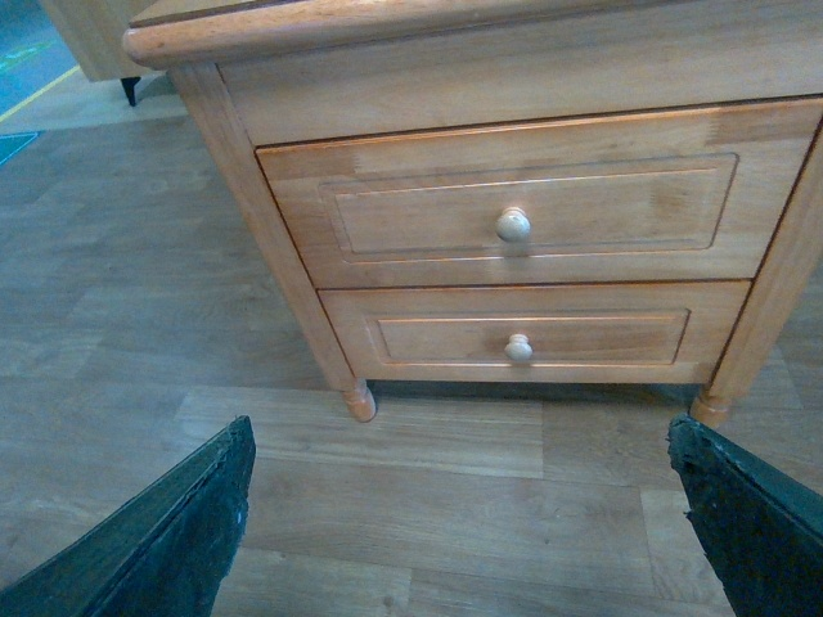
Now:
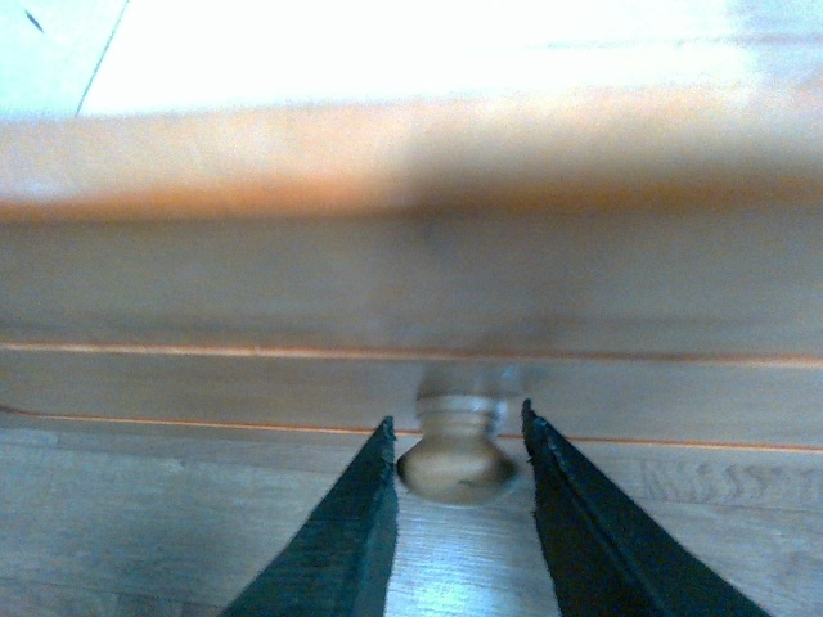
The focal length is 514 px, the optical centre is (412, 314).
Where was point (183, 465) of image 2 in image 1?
[282, 556]
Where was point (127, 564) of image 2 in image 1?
out of view
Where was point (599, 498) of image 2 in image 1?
on the gripper
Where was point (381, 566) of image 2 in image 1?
on the gripper
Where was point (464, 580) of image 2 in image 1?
out of view
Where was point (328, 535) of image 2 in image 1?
on the gripper
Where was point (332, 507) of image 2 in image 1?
on the gripper
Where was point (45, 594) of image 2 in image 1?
out of view
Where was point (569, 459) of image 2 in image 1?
on the gripper
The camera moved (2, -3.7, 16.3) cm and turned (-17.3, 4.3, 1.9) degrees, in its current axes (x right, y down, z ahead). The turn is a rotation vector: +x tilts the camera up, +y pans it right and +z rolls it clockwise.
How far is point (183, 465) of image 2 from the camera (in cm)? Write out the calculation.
Match in image 1: (282, 556)
Lens distortion: small
With the camera's turn undone = (282, 556) rotated by (17.3, -4.3, -1.9) degrees = (259, 393)
Disparity in x = 259 − 183 = 76 px
Pixels from centre = 259 − 412 = -153 px
Depth = (focal length × move right − pixels from centre × move ahead) / disparity = (514 × 2 − (-153) × 16.3) / 76 = (1028 − (-2493.9)) / 76 = 3521.9 / 76 = 46.3 cm
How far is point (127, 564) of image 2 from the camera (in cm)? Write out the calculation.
Match in image 1: out of view, so can't triangulate
Estimated depth ≈ 42.1 cm
